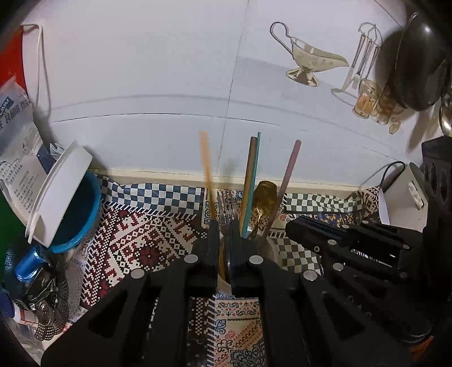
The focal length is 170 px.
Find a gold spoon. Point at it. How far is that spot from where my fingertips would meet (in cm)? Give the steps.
Where the fingertips would meet: pixel (226, 227), depth ≈ 13.1 cm
Gold spoon: pixel (264, 196), depth ≈ 20.1 cm
Forward = object depth − fingertip depth = 20.1 − 13.1 = 7.0 cm
Right of the fingertips ≈ 4.5 cm
Down from the fingertips ≈ -1.7 cm
Total distance = √(forward² + right² + down²) = √(7.0² + 4.5² + (-1.7)²) = 8.5 cm
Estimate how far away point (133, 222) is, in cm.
28.4
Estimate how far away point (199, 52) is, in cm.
16.8
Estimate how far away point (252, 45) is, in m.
0.163
